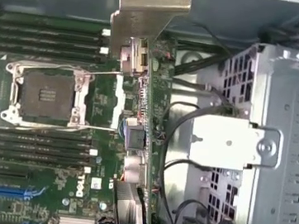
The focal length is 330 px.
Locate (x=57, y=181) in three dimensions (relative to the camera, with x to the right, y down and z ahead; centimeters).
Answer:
(-10.8, 8.1, 36.8)

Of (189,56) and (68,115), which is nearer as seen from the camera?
(68,115)

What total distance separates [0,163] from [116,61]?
17.9 centimetres

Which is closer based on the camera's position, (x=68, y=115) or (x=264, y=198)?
(x=264, y=198)

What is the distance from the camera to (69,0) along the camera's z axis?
325mm

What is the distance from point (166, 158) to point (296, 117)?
5.79 inches

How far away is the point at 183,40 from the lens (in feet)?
1.328

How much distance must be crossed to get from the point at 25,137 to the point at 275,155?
26.7cm

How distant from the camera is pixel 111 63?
0.380 metres

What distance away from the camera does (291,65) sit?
28.4 centimetres

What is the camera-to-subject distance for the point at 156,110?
15.28 inches

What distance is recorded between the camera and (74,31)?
0.375 m

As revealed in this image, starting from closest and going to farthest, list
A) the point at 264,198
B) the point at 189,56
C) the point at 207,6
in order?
the point at 207,6, the point at 264,198, the point at 189,56

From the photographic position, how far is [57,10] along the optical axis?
360mm

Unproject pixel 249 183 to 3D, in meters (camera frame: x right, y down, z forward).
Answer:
(0.095, 0.068, 0.317)

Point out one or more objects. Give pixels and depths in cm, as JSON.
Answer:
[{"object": "motherboard", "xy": [18, 172], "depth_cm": 36.1}, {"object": "square silver processor socket", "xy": [52, 93], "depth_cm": 37.0}, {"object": "perforated grey drive cage", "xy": [291, 146], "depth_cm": 32.0}, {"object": "gpu", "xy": [133, 212], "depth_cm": 13.3}]

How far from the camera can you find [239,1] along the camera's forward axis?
10.60 inches

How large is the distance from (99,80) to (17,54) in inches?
3.94
